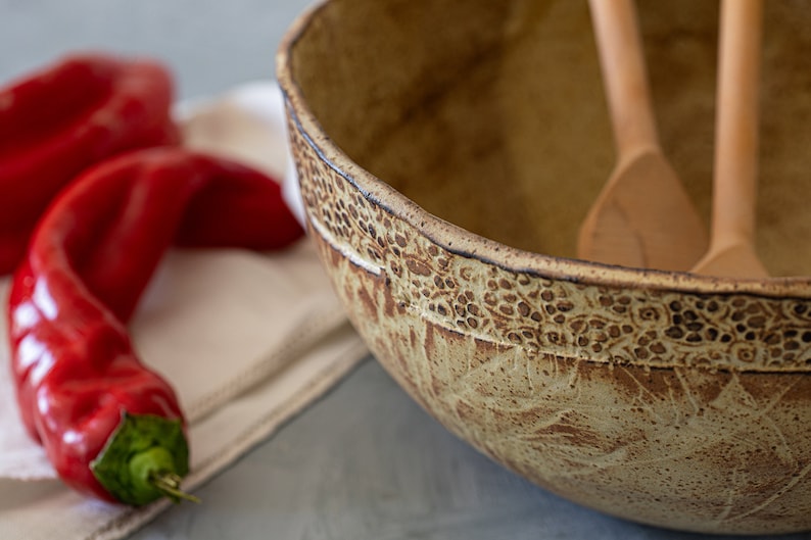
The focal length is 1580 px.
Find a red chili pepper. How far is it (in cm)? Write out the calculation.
Position in the image: (100, 297)
Opposite edges: (63, 478), (177, 150)
Apparent span = √((177 - 63)² + (478 - 150)²) = 347 px
Real span ≈ 11.9 cm
Distance from the camera = focal length × real span / apparent span = 1580 × 11.9 / 347 = 54.2 cm
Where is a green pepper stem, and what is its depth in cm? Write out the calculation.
Position in the image: (171, 487)
Opposite edges: (149, 474), (198, 503)
Apparent span = √((198 - 149)² + (503 - 474)²) = 57 px
Real span ≈ 1.7 cm
Distance from the camera = focal length × real span / apparent span = 1580 × 1.7 / 57 = 47.1 cm
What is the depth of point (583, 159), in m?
0.583
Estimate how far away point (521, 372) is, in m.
0.395
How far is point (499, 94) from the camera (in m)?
0.575
